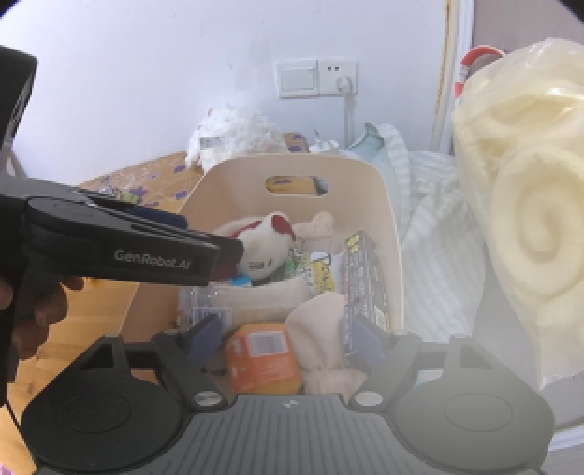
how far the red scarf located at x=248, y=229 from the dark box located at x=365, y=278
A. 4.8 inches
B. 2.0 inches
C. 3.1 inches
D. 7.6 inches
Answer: A.
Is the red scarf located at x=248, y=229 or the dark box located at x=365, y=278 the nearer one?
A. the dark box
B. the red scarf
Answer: A.
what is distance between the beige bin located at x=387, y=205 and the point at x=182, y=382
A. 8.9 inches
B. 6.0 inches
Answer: A.
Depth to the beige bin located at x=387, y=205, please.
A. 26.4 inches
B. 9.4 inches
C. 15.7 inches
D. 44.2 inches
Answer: B.
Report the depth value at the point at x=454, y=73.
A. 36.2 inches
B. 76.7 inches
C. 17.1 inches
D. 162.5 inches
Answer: C.
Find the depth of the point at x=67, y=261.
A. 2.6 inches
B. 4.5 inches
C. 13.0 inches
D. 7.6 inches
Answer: A.
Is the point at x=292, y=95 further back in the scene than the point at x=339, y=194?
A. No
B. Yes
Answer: B.
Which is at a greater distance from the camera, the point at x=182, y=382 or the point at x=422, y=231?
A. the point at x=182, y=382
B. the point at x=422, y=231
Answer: B.
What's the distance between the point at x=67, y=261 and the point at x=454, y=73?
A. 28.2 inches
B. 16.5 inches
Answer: A.
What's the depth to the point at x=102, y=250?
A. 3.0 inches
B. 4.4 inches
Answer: A.
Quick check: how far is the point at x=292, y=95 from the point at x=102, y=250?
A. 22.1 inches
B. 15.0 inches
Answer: A.
